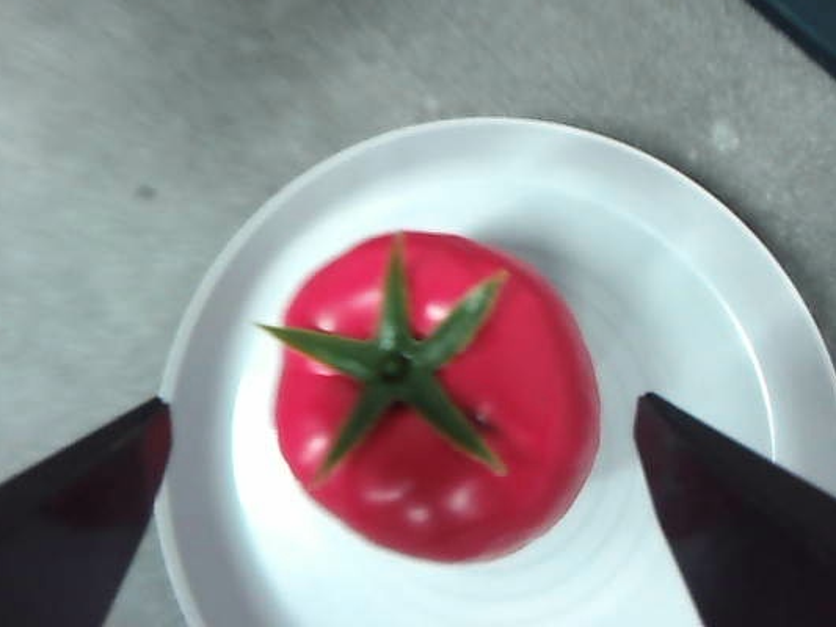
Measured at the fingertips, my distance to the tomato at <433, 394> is 3.1cm.
